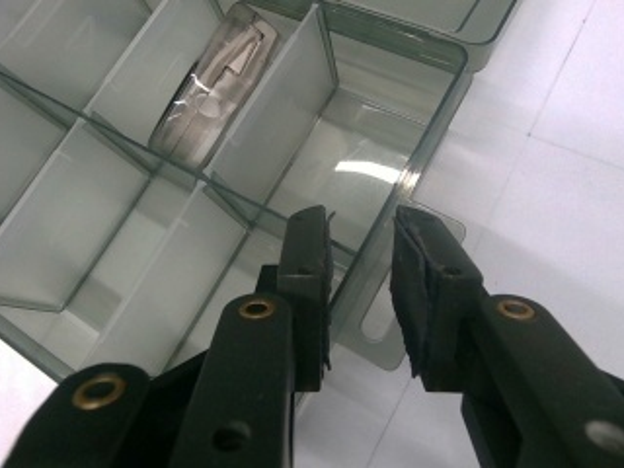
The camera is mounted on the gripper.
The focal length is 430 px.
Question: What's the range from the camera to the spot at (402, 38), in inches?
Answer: Somewhere near 4.7 inches.

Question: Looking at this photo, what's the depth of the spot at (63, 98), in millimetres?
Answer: It's 175 millimetres away.

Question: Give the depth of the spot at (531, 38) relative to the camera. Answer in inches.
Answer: 6.1 inches, roughly.

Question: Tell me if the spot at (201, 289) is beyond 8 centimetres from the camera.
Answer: yes

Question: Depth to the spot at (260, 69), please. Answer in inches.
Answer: 5.2 inches or so.

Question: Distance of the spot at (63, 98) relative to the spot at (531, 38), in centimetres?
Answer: I'd say 18.5 centimetres.

